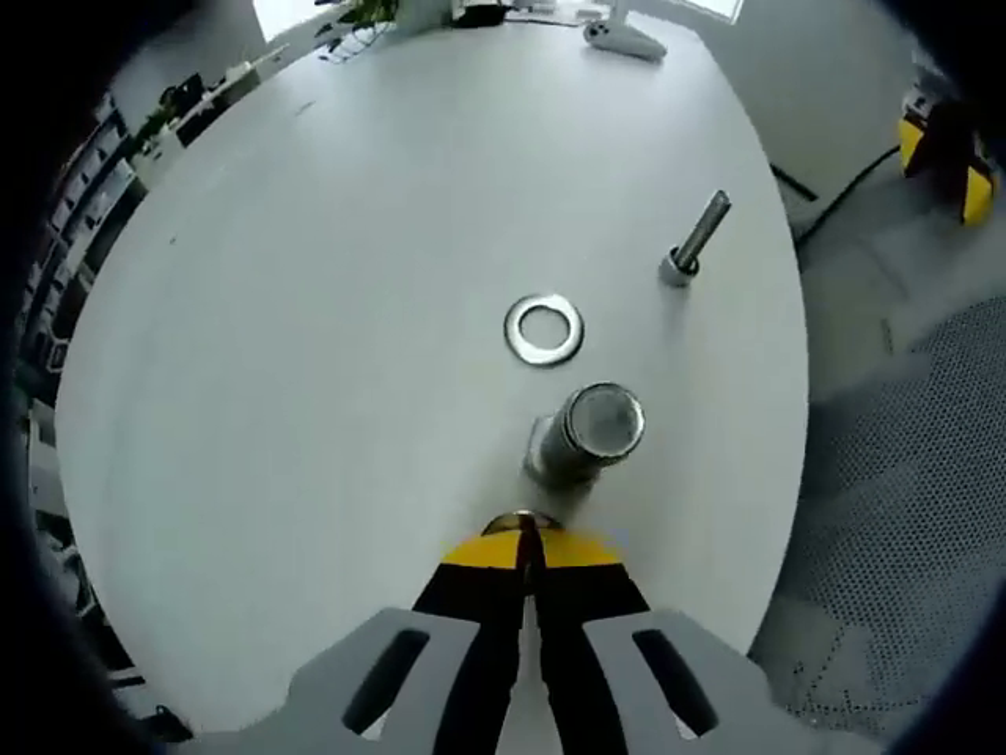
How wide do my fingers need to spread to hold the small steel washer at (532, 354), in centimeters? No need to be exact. 4
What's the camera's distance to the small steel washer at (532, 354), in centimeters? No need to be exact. 15
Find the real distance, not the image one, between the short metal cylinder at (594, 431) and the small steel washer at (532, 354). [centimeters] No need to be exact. 8
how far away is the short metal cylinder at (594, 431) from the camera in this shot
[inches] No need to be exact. 3
